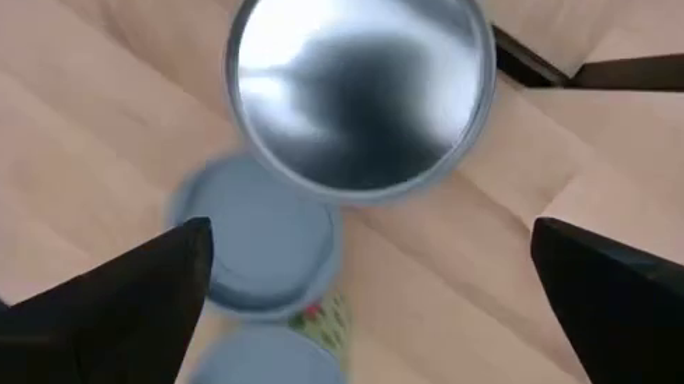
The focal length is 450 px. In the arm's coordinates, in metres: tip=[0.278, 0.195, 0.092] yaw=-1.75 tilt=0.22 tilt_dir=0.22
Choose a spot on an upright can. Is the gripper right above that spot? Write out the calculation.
Upright can: pixel (361, 67)
Going straight down, the gripper lands at: (380, 217)
Offset right in the picture ≈ -0.005 m
Offset up in the picture ≈ 0.041 m
Picture right, in the arm's axes = (cos(yaw), sin(yaw)) = (cos(-1.75), sin(-1.75)) = (-0.178, -0.984)
Picture up, in the arm's axes = (-sin(yaw), cos(yaw)) = (0.984, -0.178)
Move = offset right × picture right + offset up × picture up = -0.005 × (-0.178, -0.984) + 0.041 × (0.984, -0.178) = (0.041, -0.002) m
Goal = tip + move = (0.278, 0.195) + (0.041, -0.002) = (0.319, 0.193) m
Length of the move = √(0.041² + (-0.002)²) = 0.041 m
Lined up (within 0.02 m)? 0.041 ≥ 0.02, so no
